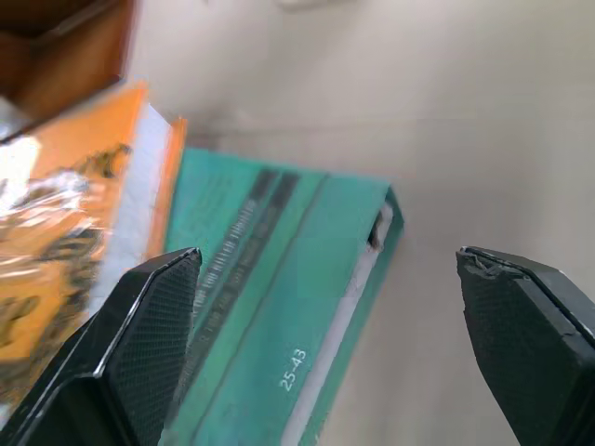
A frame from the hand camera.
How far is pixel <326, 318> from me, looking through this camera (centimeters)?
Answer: 13.4 cm.
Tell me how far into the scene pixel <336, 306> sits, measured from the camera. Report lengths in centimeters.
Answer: 13.4 cm.
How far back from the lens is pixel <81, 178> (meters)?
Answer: 0.175 m.
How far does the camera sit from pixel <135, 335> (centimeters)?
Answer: 6.3 cm.
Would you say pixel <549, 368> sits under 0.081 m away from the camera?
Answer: Yes.
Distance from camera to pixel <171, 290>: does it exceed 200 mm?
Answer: No.
